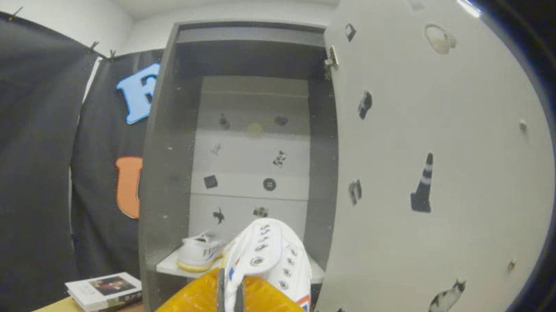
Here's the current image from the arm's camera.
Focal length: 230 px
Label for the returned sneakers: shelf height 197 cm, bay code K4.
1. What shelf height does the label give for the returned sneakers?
The label gives a shelf height of 197 cm.
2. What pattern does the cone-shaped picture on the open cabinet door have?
Light stripes across it
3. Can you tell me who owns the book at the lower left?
I can't tell who owns the book from what I can see.
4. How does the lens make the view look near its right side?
Curved, with a dark rounded edge
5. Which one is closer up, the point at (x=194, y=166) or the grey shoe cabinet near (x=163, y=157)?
The grey shoe cabinet near (x=163, y=157)
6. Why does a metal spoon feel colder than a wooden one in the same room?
Metal conducts heat away from your hand faster than wood does.
